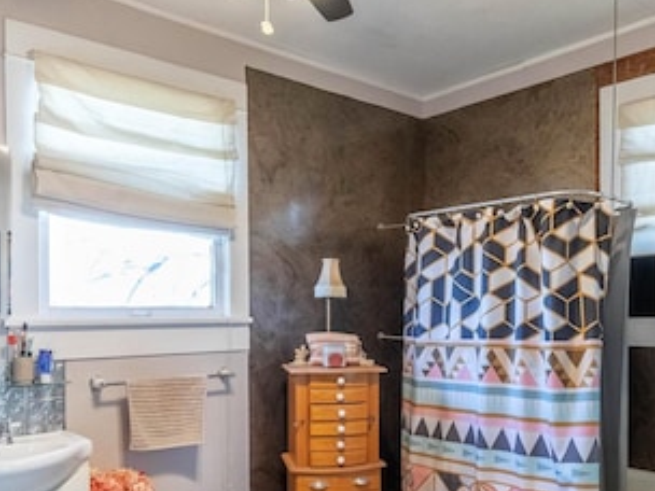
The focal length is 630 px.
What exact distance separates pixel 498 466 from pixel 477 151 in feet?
6.46

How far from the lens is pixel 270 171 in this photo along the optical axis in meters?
3.48

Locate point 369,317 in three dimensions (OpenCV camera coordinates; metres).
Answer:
(0.27, 0.45, 3.82)

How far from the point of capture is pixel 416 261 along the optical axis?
333 centimetres

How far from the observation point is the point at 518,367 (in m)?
2.71

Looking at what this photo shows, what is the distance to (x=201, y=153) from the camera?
126 inches

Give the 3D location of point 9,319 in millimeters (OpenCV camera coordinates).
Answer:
(-1263, 310, 2625)

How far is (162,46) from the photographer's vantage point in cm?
320

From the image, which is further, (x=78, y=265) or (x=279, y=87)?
(x=279, y=87)

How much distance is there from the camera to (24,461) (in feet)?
7.02

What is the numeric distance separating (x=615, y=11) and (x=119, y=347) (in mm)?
2798

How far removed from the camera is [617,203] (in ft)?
9.55

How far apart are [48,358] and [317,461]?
127cm

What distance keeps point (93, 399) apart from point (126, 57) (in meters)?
1.56

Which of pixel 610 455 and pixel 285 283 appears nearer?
pixel 610 455

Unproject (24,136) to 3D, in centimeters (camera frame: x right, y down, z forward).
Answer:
(-123, -43, 276)

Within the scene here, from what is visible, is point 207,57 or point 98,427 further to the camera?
point 207,57

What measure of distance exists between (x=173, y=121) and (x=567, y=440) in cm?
231

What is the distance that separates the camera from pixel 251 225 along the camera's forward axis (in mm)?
3378

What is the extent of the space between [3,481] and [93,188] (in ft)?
4.13

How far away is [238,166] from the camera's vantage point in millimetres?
3353
